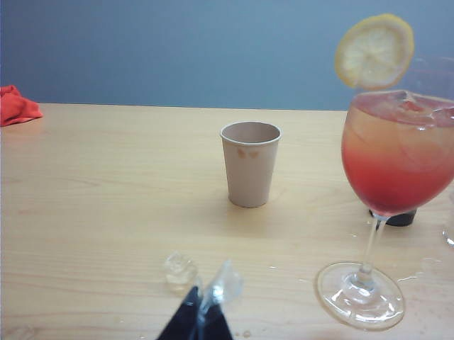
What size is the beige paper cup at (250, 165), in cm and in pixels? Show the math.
True size ≈ 11.2 cm
Edges: (250, 121), (250, 207)
Size in pixels = 207 - 121 = 86 px
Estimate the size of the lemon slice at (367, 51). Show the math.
True size ≈ 4.8 cm
Edges: (336, 51), (413, 51)
Size in pixels = 413 - 336 = 77 px
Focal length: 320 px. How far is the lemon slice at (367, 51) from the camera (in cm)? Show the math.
Depth = focal length · true size / size in pixels = 320 · 4.8 / 77 = 19.9 cm
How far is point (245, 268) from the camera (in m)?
0.319
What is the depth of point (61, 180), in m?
0.467
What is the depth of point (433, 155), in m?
0.188
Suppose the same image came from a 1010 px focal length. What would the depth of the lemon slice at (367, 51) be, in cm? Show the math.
Depth = focal length · true size / size in pixels = 1010 · 4.8 / 77 = 63.0 cm
